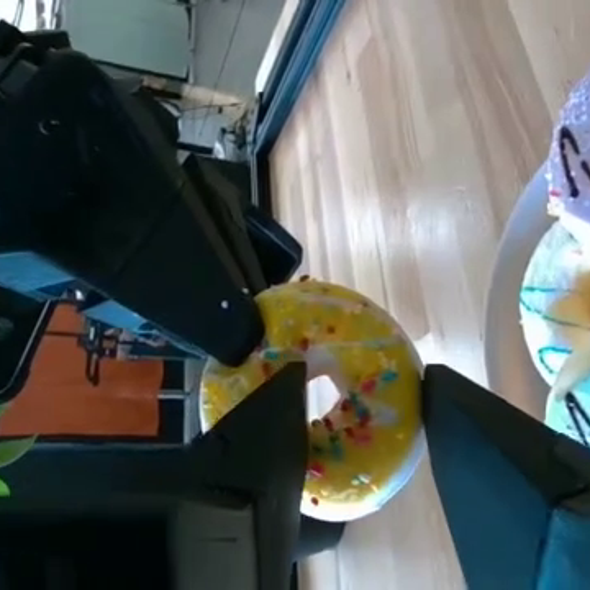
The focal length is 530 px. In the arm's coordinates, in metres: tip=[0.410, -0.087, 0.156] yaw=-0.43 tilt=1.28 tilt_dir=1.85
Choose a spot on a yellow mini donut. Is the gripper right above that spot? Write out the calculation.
Yellow mini donut: pixel (363, 451)
Where the gripper would land: (375, 392)
Error right in the image ≈ 0.001 m
Error up in the image ≈ -0.013 m
Image right, in the arm's axes = (cos(yaw), sin(yaw)) = (cos(-0.43), sin(-0.43)) = (0.909, -0.417)
Image up, in the arm's axes = (-sin(yaw), cos(yaw)) = (0.417, 0.909)
Move = error right × image right + error up × image up = 0.001 × (0.909, -0.417) + (-0.013) × (0.417, 0.909) = (-0.005, -0.012) m
New position = tip + move = (0.410, -0.087) + (-0.005, -0.012) = (0.405, -0.099) m
Length of the move = √((-0.005)² + (-0.012)²) = 0.013 m
Lined up (within 0.02 m)? 0.013 < 0.02, so yes
